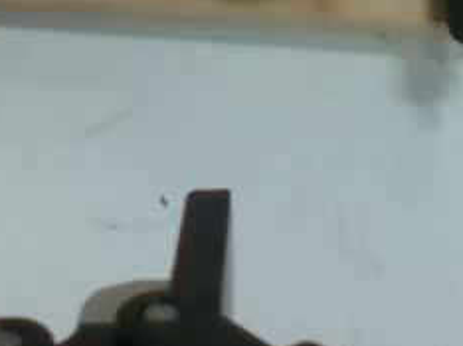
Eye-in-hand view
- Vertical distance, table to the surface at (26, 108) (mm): 0
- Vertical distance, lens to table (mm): 417
